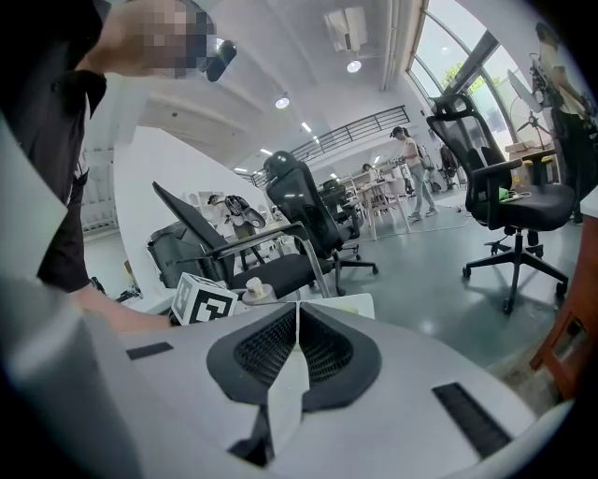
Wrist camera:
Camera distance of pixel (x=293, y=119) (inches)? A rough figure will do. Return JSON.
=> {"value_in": 216}
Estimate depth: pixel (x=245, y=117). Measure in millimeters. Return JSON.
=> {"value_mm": 5263}
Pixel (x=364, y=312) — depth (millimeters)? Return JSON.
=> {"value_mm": 214}
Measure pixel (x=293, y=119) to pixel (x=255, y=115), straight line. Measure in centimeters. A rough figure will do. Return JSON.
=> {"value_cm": 186}
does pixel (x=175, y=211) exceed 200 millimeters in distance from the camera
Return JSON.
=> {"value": true}
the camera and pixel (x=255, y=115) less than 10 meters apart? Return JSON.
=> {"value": true}
